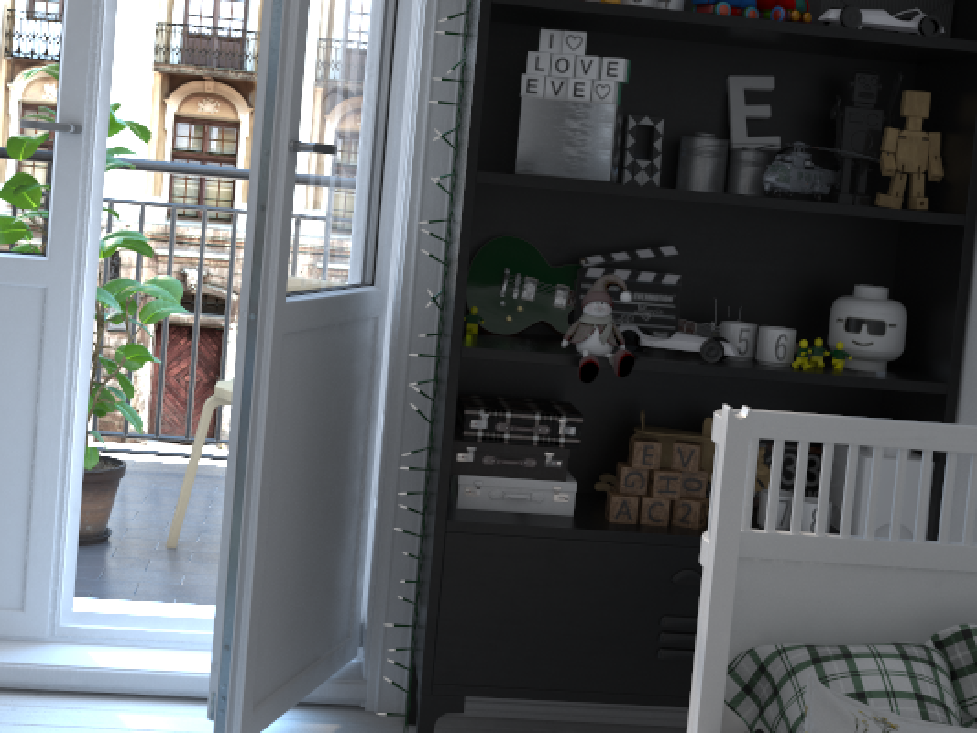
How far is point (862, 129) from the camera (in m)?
3.007
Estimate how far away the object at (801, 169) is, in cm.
298.5
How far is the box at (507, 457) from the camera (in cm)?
299.8
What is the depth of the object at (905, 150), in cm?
299.6
